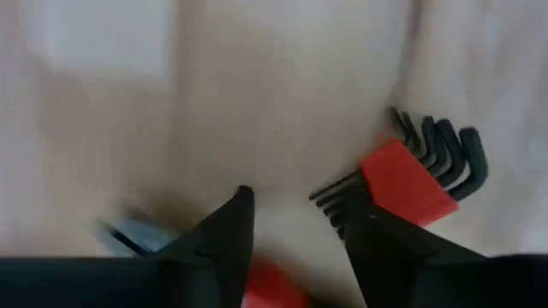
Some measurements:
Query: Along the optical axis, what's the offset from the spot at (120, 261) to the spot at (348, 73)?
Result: 4.9 cm.
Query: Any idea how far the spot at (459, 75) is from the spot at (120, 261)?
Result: 9.8 cm.
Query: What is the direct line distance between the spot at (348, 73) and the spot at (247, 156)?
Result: 4.1 cm.
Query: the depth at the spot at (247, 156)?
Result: 9.0 cm.
